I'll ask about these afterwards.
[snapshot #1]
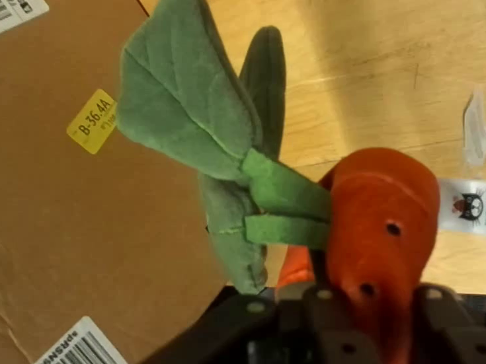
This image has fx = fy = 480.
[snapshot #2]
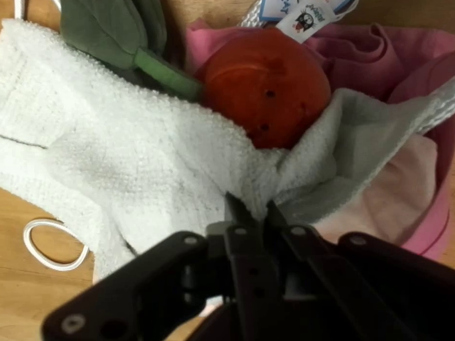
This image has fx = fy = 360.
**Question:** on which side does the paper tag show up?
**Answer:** right

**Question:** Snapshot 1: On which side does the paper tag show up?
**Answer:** left

